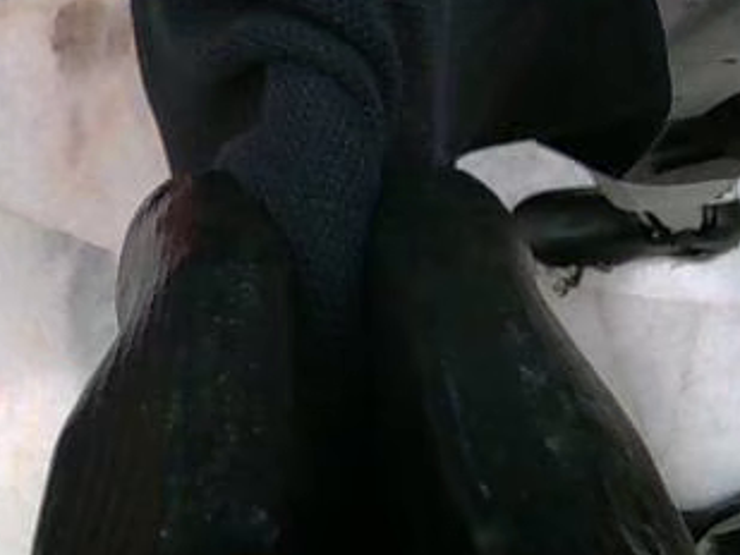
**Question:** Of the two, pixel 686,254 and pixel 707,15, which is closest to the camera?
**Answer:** pixel 707,15

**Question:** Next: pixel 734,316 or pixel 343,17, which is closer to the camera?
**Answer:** pixel 343,17

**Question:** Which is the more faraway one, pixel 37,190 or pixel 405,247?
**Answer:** pixel 37,190

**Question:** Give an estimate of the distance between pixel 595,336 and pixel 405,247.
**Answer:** 0.791 meters

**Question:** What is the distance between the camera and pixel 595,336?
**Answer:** 0.844 meters

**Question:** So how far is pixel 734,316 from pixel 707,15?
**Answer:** 0.491 meters

